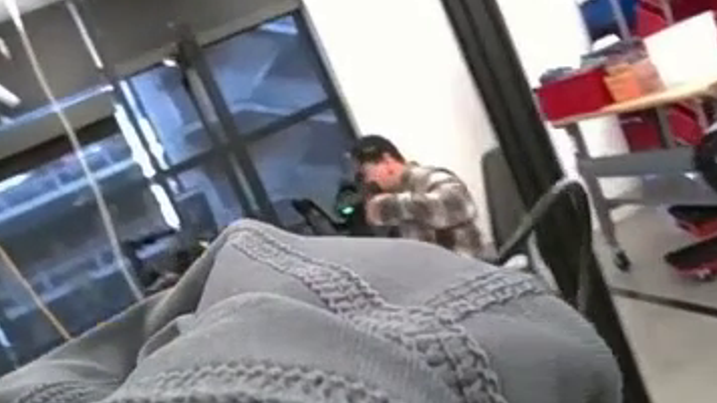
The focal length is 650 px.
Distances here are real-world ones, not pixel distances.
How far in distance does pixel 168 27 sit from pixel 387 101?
1460 millimetres

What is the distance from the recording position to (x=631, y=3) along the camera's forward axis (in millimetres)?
3791

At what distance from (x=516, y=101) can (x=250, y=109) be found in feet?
12.447

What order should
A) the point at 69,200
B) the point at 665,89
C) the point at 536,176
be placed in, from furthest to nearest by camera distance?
the point at 69,200 > the point at 665,89 > the point at 536,176

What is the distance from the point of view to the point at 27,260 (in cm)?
393.3

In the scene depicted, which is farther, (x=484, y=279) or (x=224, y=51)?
(x=224, y=51)

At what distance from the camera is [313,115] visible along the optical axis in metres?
4.276

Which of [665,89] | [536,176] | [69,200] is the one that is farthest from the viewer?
[69,200]

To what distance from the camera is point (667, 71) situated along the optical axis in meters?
2.878

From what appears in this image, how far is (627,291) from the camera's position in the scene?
3.478m

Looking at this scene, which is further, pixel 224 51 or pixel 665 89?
pixel 224 51

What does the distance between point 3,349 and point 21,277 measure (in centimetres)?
44.6

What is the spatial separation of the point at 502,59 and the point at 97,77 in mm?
4029

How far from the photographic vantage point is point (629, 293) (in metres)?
3.444

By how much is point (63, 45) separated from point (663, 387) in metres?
3.825

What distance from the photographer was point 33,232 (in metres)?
3.956

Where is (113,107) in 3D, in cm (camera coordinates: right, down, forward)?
(-151.5, -57.0, 411.7)

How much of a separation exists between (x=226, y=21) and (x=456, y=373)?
4.453m

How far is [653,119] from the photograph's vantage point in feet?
10.772

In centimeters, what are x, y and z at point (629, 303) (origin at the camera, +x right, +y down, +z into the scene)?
(140.4, 52.9, 333.0)

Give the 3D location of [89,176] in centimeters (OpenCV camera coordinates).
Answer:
(-163.8, -14.6, 400.7)

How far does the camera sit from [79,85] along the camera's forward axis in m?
4.121

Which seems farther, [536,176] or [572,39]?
[572,39]
